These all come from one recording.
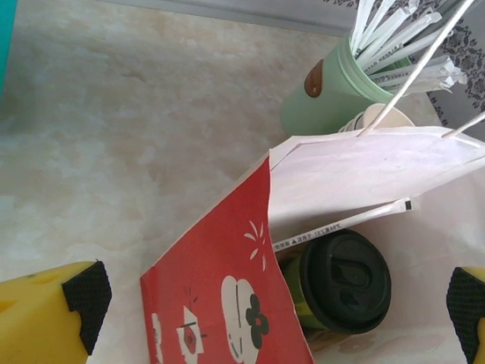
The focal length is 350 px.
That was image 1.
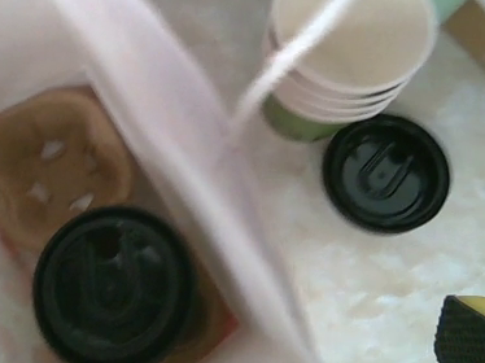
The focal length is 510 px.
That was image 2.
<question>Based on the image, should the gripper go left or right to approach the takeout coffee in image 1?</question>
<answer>right</answer>
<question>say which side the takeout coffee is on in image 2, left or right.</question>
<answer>left</answer>
